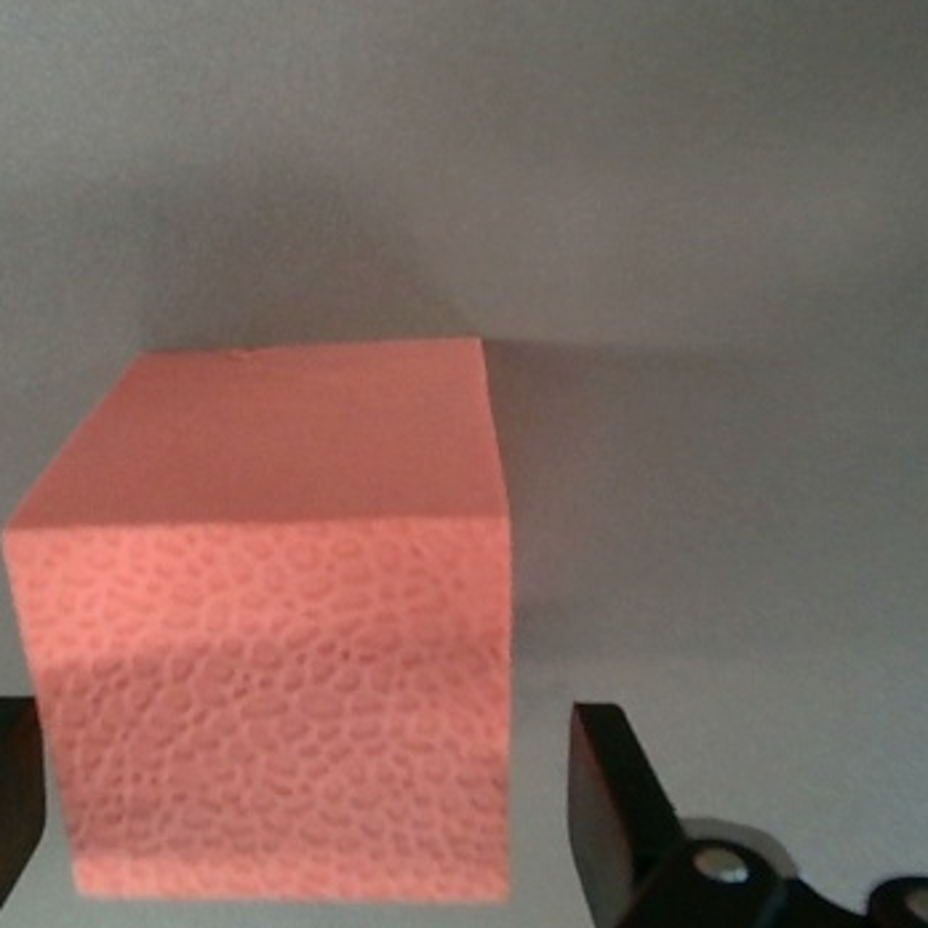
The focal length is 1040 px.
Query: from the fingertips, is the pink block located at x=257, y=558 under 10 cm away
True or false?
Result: True
